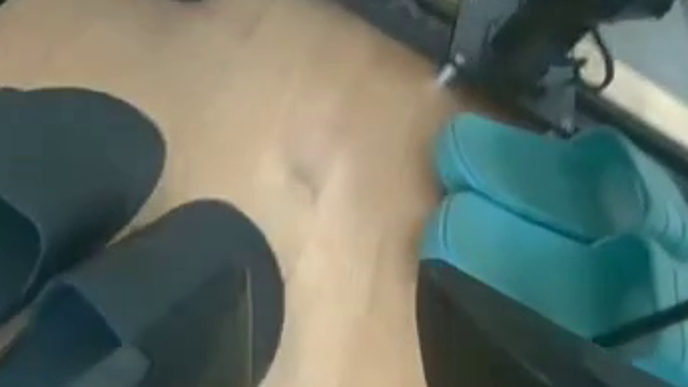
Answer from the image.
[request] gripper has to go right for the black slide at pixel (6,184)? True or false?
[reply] False.
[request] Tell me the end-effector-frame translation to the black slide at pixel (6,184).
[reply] Left: 117 mm, down: 37 mm, forward: 160 mm.
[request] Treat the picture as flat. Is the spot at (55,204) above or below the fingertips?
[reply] Above.
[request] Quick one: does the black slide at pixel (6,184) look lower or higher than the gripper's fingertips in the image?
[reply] Higher.
